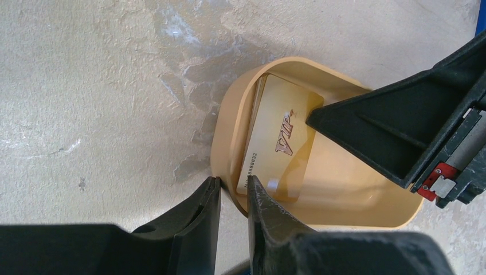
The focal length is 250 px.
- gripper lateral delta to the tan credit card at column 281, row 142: Right: 3.3 centimeters
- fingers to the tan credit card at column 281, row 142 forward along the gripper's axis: 4.0 centimeters
